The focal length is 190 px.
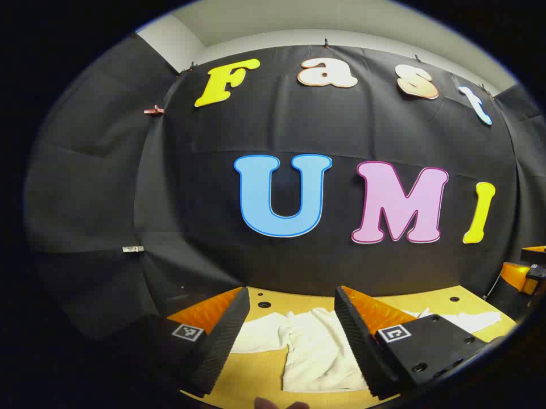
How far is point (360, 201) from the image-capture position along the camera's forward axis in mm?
556

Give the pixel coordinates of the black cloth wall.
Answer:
(327, 272)

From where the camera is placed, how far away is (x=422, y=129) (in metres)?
0.441

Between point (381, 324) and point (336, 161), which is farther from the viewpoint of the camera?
point (336, 161)

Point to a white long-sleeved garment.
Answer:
(316, 352)

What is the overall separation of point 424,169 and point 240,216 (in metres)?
0.704

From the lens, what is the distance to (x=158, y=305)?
1.863 ft

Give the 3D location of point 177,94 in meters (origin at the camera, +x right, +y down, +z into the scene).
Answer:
(-0.500, -0.627, 0.658)

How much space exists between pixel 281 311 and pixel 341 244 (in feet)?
1.235

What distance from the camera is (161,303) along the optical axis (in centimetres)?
58.3

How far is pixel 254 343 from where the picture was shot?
0.382 meters

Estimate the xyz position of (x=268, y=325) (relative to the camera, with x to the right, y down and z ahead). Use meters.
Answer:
(-0.028, 0.462, 0.489)

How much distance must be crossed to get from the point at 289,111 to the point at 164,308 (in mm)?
1060

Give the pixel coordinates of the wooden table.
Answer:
(254, 375)

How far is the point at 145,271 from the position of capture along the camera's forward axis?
0.590 metres

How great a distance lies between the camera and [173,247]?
0.697 metres

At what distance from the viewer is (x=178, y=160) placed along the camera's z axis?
69.7cm

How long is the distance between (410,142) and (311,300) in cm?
81.5

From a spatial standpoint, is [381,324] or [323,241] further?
[323,241]
